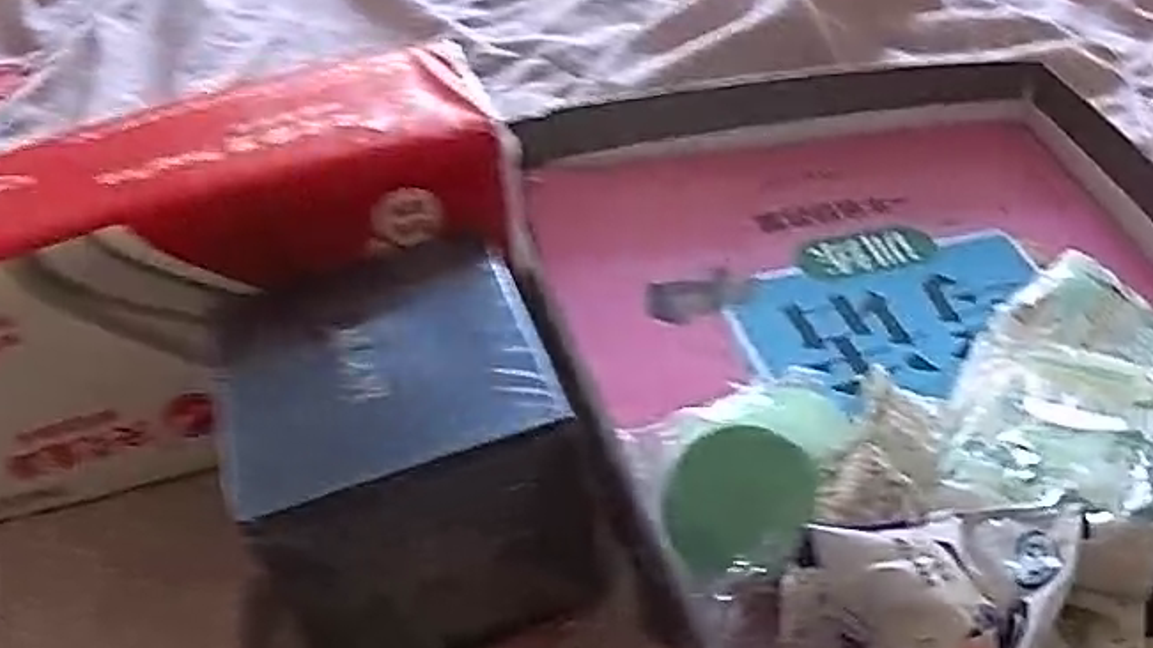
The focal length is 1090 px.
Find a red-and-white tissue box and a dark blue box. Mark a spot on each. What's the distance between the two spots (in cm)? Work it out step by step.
Red-and-white tissue box: at (36, 303), depth ≈ 24.0 cm
Dark blue box: at (401, 438), depth ≈ 22.5 cm
Gap across the image ≈ 10.5 cm
Depth gap = 24.0 − 22.5 = 1.5 cm
Distance = √(gap across the image² + depth gap²) = √(10.5² + 1.5²) = 10.6 cm
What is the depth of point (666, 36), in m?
0.411
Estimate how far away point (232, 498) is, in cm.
21.8
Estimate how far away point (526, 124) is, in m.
0.338
